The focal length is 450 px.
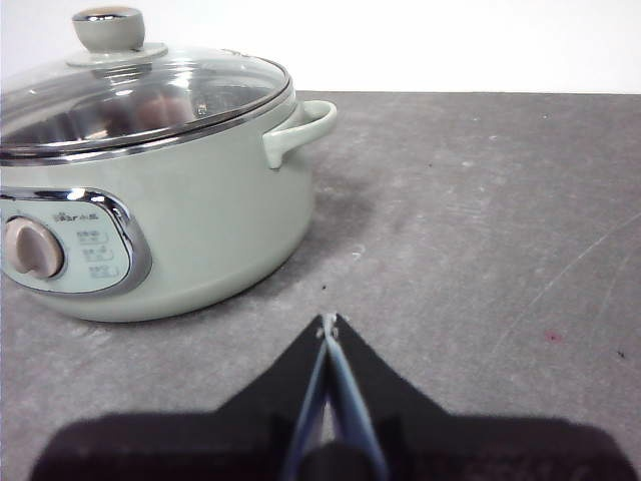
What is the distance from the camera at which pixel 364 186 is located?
487 mm

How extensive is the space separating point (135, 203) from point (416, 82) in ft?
2.034

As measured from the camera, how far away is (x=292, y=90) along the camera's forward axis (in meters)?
0.337

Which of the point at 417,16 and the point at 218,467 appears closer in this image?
the point at 218,467

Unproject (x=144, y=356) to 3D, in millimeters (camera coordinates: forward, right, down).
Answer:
(305, -124, 79)

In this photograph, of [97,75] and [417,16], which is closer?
[97,75]

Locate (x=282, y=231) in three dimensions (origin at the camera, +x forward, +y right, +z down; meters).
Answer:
(0.332, -0.034, -0.005)

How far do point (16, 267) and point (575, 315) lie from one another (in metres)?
0.347

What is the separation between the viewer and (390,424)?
0.215 feet

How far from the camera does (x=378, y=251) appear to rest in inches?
15.07

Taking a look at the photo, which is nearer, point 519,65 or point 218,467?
point 218,467

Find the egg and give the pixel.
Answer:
[151, 109]

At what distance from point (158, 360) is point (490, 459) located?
0.938 feet

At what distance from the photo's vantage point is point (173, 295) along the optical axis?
0.295 metres

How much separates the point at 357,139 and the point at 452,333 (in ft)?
1.218

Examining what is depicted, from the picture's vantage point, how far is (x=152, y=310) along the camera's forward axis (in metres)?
0.300

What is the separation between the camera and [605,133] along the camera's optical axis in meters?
0.541

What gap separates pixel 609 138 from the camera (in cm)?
52.9
